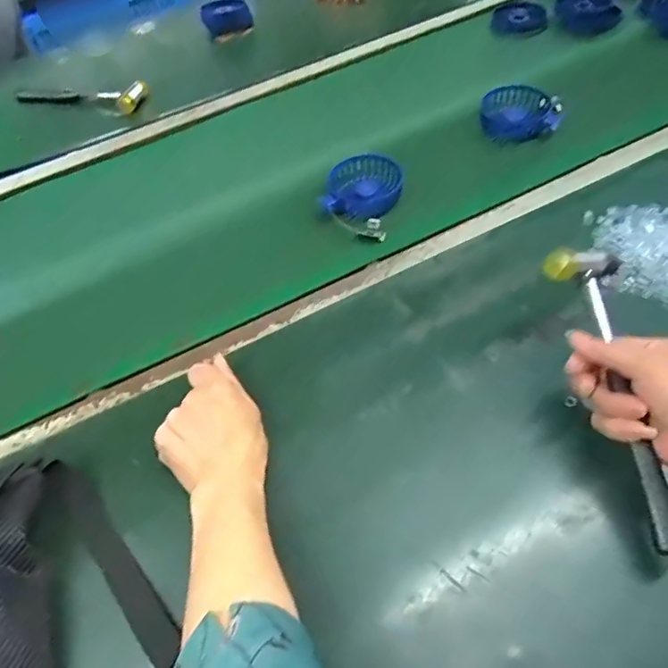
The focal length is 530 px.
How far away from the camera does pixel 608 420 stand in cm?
39.6

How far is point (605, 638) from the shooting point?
390 millimetres

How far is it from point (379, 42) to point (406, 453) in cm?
68.5

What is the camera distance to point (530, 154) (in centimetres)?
70.7

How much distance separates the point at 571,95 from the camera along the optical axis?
103.2 centimetres

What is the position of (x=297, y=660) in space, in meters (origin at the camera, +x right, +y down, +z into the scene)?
(-0.018, 0.163, 0.266)

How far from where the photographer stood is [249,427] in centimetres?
44.7

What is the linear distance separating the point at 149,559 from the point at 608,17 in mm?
910

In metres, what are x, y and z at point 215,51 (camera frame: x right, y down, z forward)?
(-0.215, -0.513, 0.970)

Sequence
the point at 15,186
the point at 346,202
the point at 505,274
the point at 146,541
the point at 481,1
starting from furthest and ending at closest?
the point at 481,1 > the point at 15,186 > the point at 346,202 > the point at 505,274 > the point at 146,541

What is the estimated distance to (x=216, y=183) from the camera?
3.655 feet

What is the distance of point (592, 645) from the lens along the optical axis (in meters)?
0.391

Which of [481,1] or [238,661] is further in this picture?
[481,1]

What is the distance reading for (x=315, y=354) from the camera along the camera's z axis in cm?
50.3

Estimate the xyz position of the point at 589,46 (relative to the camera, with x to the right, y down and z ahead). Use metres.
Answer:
(0.398, -0.446, 0.830)

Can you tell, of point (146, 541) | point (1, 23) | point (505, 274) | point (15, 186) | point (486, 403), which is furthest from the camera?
point (1, 23)

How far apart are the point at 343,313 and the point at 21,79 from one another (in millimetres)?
864

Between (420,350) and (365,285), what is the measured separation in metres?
0.102

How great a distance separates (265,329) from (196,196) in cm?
66.7

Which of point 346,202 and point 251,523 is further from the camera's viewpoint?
point 346,202

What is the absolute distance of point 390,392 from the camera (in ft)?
1.579

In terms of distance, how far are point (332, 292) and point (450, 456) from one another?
0.217m

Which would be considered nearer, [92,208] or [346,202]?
[346,202]
